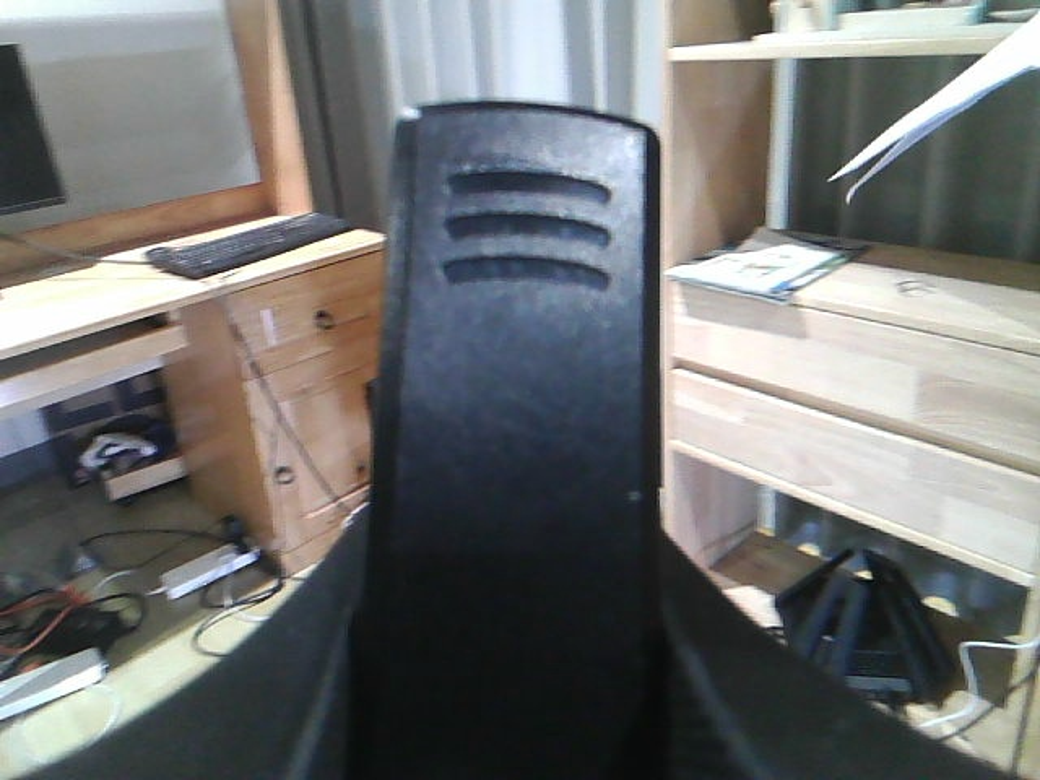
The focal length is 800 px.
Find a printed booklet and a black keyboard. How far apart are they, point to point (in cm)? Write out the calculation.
Printed booklet: pixel (764, 267), depth ≈ 123.5 cm
Black keyboard: pixel (246, 242), depth ≈ 176.1 cm
Offset in the image plane ≈ 97.0 cm
Depth offset = 176.1 - 123.5 = 52.6 cm
Distance = sqrt(offset in the image plane^2 + depth offset^2) = sqrt(97.0^2 + 52.6^2) = 110.3 cm
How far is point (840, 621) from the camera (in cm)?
132.8
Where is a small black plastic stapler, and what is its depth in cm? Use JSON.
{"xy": [865, 628], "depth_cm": 132.1}
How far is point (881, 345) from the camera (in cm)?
108.4
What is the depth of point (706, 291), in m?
1.260
